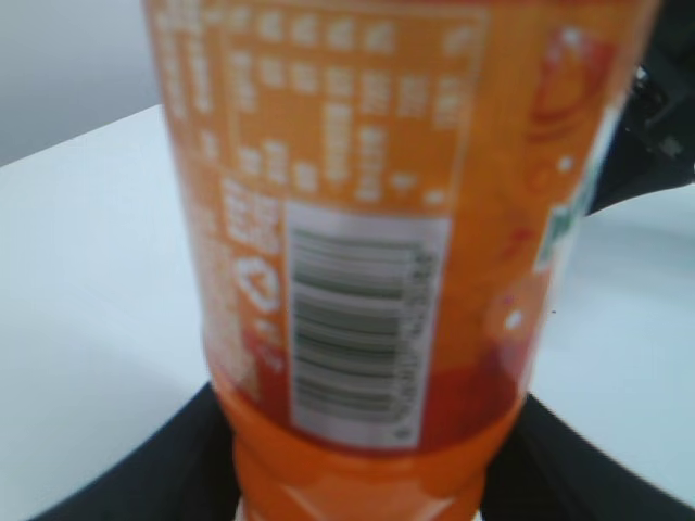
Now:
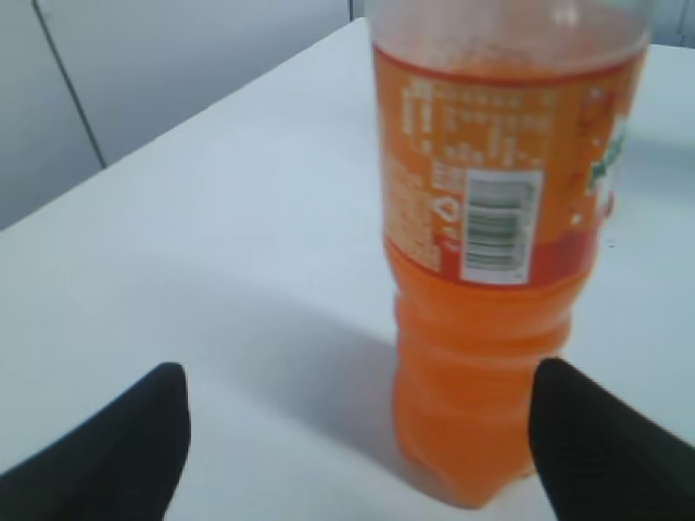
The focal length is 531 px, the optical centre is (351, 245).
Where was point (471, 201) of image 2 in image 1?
[298, 274]
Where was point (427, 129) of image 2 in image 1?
[204, 106]
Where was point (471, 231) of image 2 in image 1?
[304, 337]
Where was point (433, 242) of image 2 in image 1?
[244, 345]
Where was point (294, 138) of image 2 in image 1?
hidden
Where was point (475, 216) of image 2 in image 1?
[308, 307]
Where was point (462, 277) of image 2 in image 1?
[294, 422]
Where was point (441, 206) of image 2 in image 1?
[247, 277]
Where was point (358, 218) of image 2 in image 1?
hidden
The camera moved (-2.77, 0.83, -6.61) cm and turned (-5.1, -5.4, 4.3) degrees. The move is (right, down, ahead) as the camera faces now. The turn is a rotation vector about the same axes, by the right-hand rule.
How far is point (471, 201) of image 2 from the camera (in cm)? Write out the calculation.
Same point in image 1: (298, 274)
Lens distortion: small
Without the rotation = (298, 274) rotated by (5.1, 5.4, -4.3) degrees = (349, 229)
Shift in x = 349 − 471 = -122 px
Pixels from centre = 349 − 351 = -2 px
Depth = (focal length × move right − pixels from centre × move ahead) ÷ shift = (531 × (-2.77) − (-2) × (-6.61)) ÷ (-122) = (-1470.87 − 13.22) ÷ (-122) = -1484.09 ÷ (-122) = 12.2 cm
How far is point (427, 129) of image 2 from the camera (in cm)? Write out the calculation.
Same point in image 1: (204, 106)
Lens distortion: small
Without the rotation = (204, 106) rotated by (5.1, 5.4, -4.3) degrees = (242, 68)
Shift in x = 242 − 427 = -185 px
Pixels from centre = 242 − 351 = -109 px
Depth = (focal length × move right − pixels from centre × move ahead) ÷ shift = (531 × (-2.77) − (-109) × (-6.61)) ÷ (-185) = (-1470.87 − 720.49) ÷ (-185) = -2191.36 ÷ (-185) = 11.8 cm
